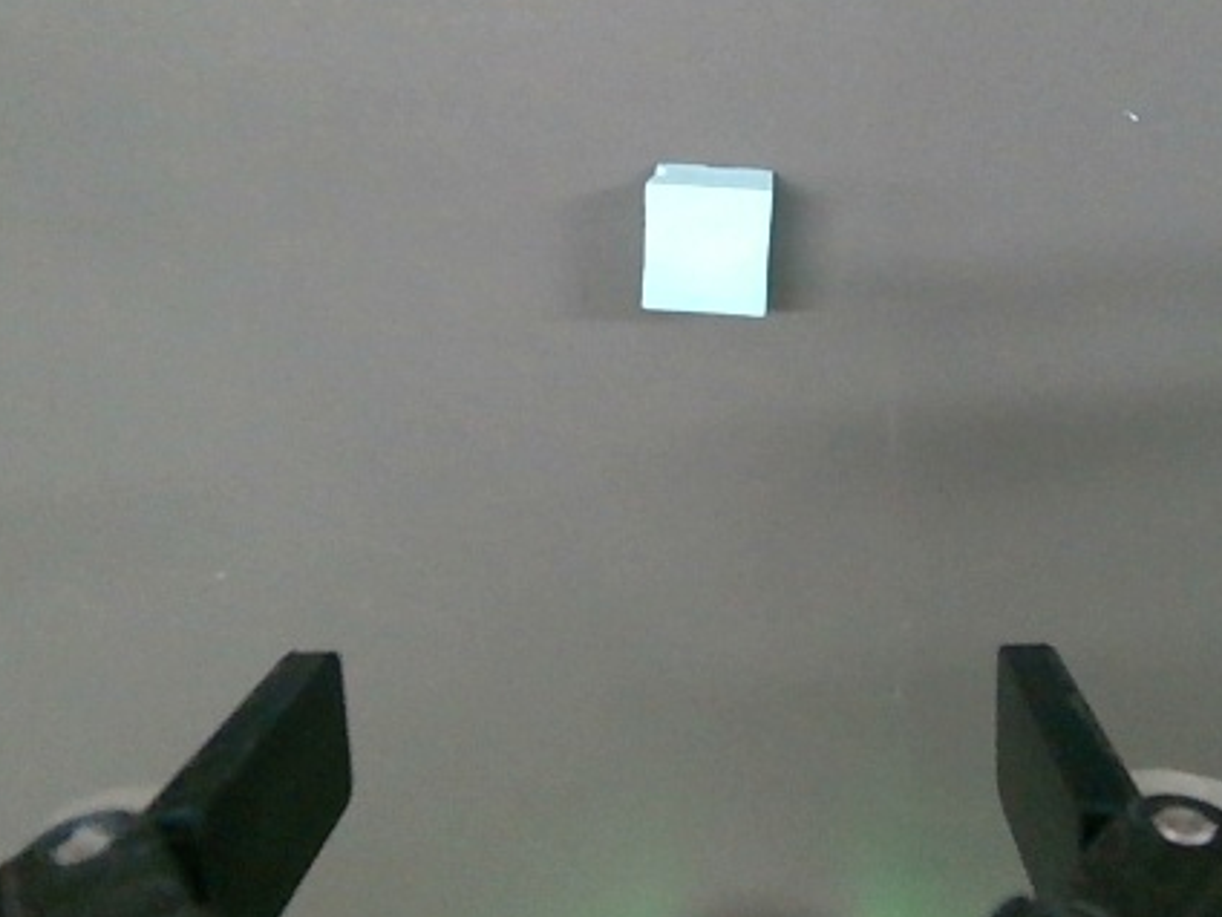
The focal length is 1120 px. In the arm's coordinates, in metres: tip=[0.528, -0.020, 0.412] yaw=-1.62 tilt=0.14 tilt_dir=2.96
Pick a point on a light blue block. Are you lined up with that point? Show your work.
Light blue block: at (710, 211)
Going straight down, the gripper lands at: (739, 252)
Gap right in the image ≈ -0.013 m
Gap up in the image ≈ 0.020 m
Image right, in the arm's axes = (cos(yaw), sin(yaw)) = (cos(-1.62), sin(-1.62)) = (-0.049, -0.999)
Image up, in the arm's axes = (-sin(yaw), cos(yaw)) = (0.999, -0.049)
Move = gap right · image right + gap up · image up = -0.013 · (-0.049, -0.999) + 0.020 · (0.999, -0.049) = (0.021, 0.012) m
Target = tip + move = (0.528, -0.020) + (0.021, 0.012) = (0.549, -0.008) m
Distance to move = √(0.021² + 0.012²) = 0.024 m
Lined up (within 0.02 m)? 0.024 ≥ 0.02, so no
